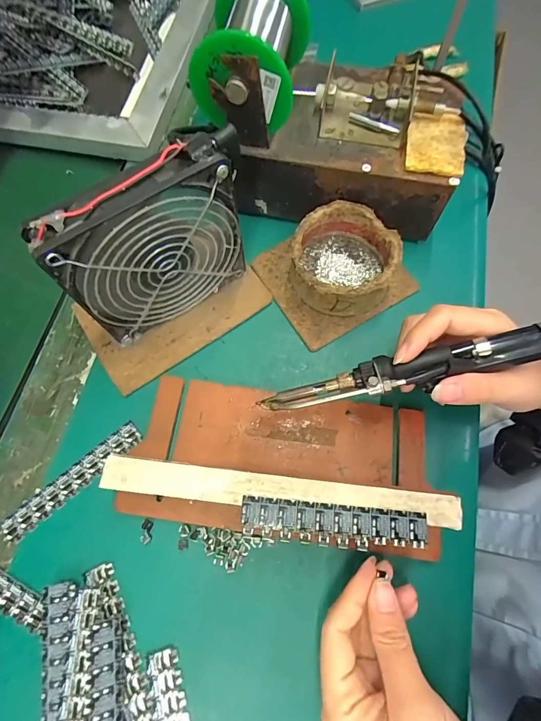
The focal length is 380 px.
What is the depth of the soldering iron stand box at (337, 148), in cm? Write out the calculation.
Edge pixels: (241, 148), (464, 148)
Actual size ≈ 18.7 cm
Apparent size = 464 − 241 = 223 px
Distance = focal length × actual size ÷ apparent size = 380 × 18.7 ÷ 223 = 31.9 cm
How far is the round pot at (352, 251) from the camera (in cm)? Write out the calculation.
Edge pixels: (344, 200), (344, 317)
Actual size ≈ 9.4 cm
Apparent size = 317 − 200 = 117 px
Distance = focal length × actual size ÷ apparent size = 380 × 9.4 ÷ 117 = 30.5 cm
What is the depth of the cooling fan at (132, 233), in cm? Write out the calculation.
Edge pixels: (34, 260), (239, 139)
Actual size ≈ 16.2 cm
Apparent size = √((239 − 34)² + (260 − 139)²) = 238 px
Distance = focal length × actual size ÷ apparent size = 380 × 16.2 ÷ 238 = 25.9 cm
